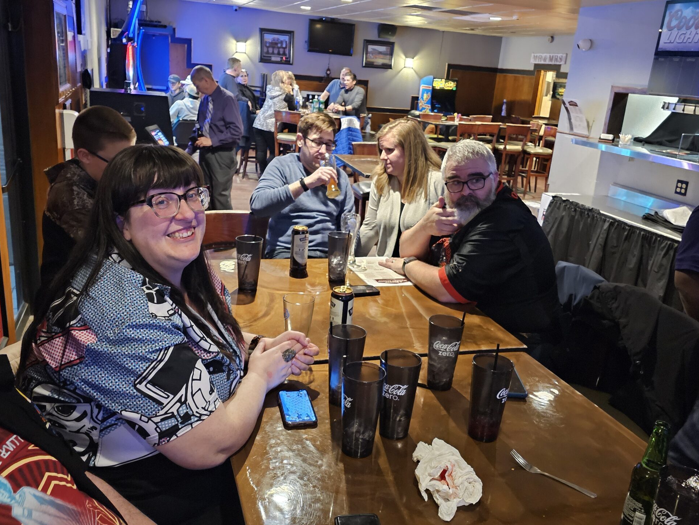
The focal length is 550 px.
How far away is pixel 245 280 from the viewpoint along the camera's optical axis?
6.77ft

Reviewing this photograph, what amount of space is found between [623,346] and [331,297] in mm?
1098

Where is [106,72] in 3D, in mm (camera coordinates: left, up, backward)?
(3495, 2722, -7995)

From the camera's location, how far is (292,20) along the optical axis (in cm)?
1343

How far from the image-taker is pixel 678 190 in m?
4.64

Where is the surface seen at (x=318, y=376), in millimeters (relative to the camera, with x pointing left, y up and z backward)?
(86, -315, -1529)

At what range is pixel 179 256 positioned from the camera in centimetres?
134

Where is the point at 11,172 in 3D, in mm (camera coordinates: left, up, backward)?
(1986, 528, -3277)

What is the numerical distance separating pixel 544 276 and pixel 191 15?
13041 mm

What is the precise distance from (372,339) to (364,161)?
13.2 feet

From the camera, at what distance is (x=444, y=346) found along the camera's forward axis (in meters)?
1.44

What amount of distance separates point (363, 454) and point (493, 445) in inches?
12.1

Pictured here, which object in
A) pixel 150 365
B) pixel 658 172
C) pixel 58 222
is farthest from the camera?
pixel 658 172

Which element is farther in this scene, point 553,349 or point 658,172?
point 658,172

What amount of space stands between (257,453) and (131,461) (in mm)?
288

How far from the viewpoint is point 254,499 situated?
1047 millimetres

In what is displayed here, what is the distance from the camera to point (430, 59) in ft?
48.6

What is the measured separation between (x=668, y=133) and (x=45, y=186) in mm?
5183

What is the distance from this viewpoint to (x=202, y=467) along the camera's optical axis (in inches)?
46.2

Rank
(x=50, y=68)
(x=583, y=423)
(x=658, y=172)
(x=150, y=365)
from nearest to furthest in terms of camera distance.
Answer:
(x=150, y=365)
(x=583, y=423)
(x=50, y=68)
(x=658, y=172)

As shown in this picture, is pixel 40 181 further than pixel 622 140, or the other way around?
pixel 622 140

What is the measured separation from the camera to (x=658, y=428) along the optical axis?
1.22 m

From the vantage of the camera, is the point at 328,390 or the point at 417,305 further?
the point at 417,305
